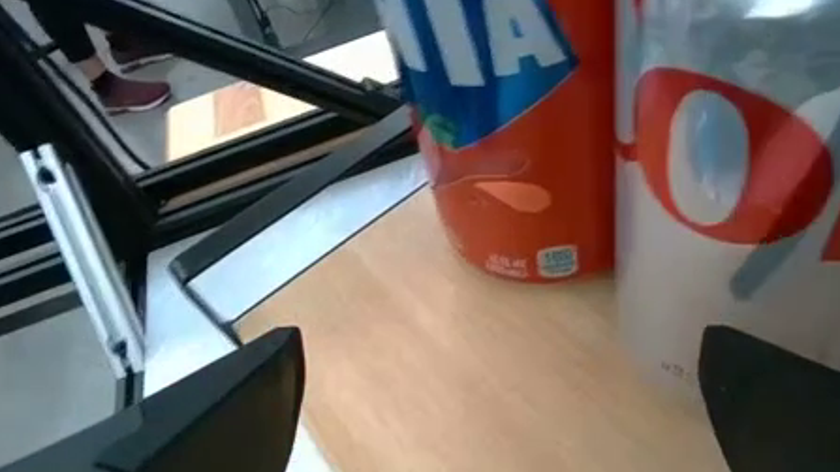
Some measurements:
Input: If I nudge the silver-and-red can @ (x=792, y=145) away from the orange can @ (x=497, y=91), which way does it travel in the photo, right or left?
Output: right
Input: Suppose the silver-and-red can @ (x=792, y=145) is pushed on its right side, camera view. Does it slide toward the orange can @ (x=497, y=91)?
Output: yes
